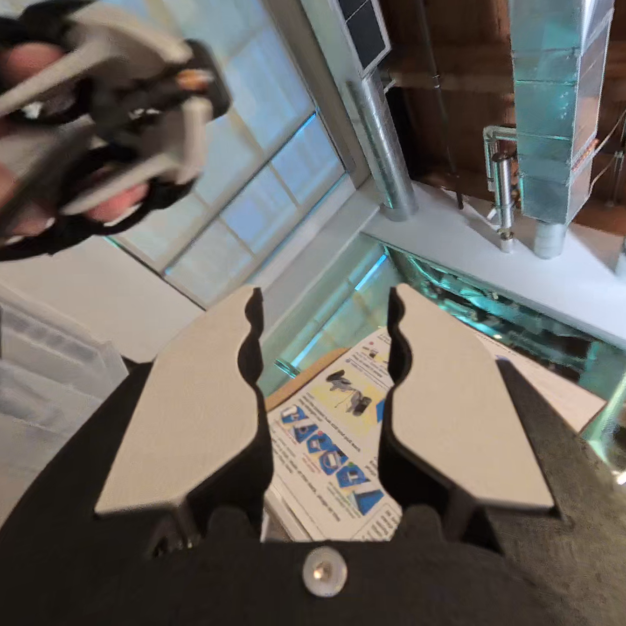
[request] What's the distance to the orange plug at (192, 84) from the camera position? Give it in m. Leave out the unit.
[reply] 0.124
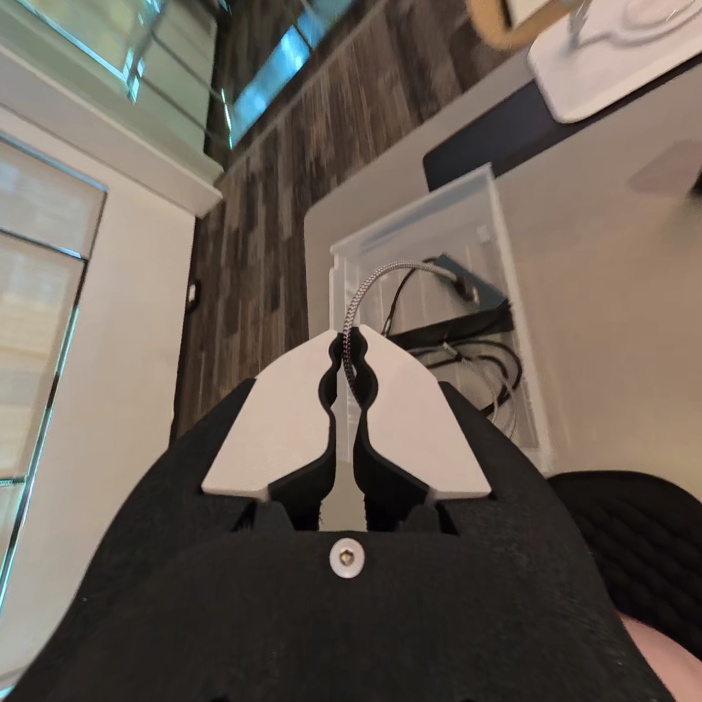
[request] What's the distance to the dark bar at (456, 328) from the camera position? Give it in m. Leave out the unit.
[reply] 0.337
